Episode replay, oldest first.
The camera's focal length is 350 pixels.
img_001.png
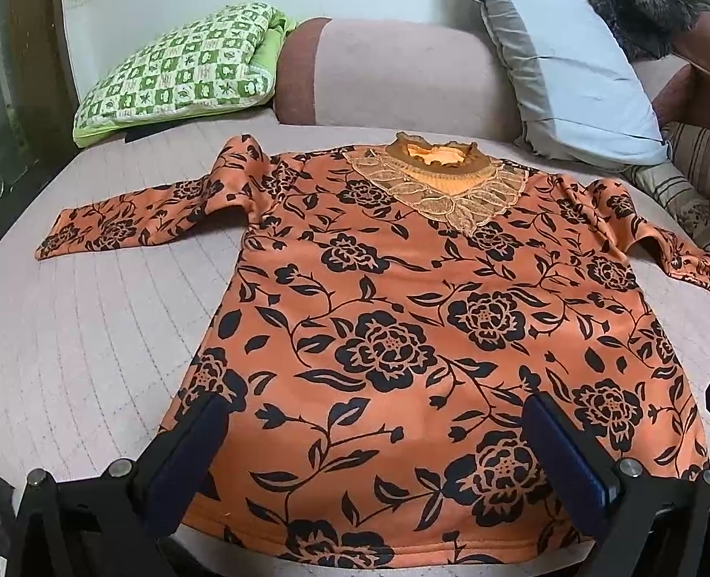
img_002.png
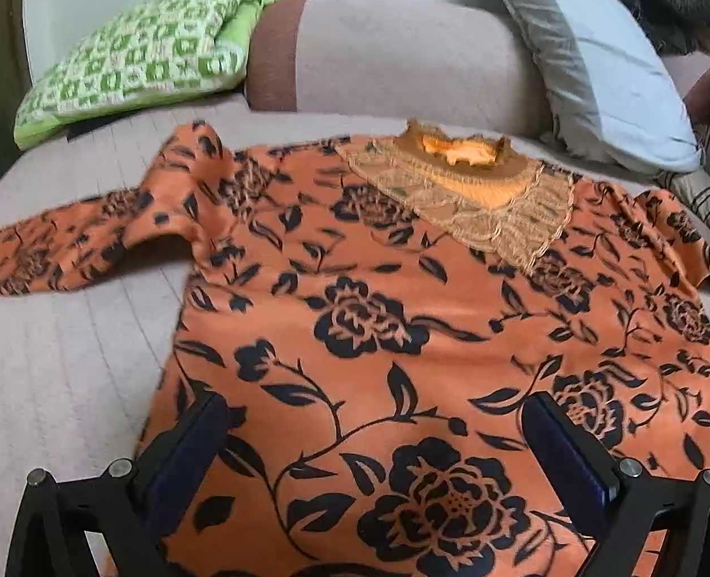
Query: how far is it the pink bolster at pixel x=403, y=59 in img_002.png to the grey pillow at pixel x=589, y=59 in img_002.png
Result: 298 millimetres.
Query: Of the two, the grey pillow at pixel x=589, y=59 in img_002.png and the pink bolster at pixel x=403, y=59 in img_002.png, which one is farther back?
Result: The pink bolster.
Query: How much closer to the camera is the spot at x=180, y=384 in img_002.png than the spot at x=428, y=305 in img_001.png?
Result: 143 millimetres.
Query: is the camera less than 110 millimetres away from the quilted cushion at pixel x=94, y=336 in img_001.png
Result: No.
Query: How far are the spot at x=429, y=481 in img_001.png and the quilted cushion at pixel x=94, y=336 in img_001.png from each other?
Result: 337 millimetres.
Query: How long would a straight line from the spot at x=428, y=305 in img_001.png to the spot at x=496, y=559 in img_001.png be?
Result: 222 millimetres.
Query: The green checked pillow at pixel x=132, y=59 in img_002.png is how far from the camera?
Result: 386 millimetres.
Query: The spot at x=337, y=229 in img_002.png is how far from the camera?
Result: 274 millimetres.
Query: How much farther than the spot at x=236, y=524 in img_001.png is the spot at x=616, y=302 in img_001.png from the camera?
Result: 129 millimetres.
